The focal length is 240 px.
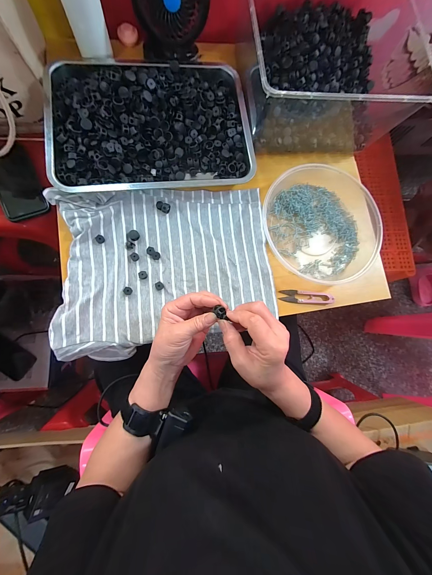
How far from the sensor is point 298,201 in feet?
1.472

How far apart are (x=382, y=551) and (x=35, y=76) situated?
29.37 inches

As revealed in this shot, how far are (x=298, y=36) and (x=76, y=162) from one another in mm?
458

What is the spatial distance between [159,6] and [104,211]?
1.151 ft

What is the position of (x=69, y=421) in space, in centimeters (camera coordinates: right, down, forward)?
(-38.1, 34.8, 61.1)

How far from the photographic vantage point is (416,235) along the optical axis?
0.992 metres

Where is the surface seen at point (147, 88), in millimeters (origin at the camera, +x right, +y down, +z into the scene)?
(-112, -324, 383)

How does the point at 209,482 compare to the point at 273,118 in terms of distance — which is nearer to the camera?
the point at 209,482

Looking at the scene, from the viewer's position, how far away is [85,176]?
394mm

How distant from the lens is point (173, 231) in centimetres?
42.5

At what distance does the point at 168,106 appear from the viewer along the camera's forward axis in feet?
1.334

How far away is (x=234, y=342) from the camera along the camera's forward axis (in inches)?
11.53

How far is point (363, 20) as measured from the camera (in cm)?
46.7

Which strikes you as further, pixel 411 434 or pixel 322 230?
pixel 411 434

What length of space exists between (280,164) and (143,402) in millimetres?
499

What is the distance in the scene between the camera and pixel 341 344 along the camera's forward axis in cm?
99.5

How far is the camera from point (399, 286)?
1094mm

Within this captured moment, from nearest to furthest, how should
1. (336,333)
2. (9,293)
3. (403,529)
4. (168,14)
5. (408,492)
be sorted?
(403,529)
(408,492)
(168,14)
(9,293)
(336,333)

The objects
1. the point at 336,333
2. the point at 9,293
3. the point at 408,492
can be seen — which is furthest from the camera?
the point at 336,333

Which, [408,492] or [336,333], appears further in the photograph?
[336,333]

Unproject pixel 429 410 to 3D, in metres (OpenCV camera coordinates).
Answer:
(0.534, 0.308, 0.589)

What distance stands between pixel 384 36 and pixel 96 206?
0.745 metres

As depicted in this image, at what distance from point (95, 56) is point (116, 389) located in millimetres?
612
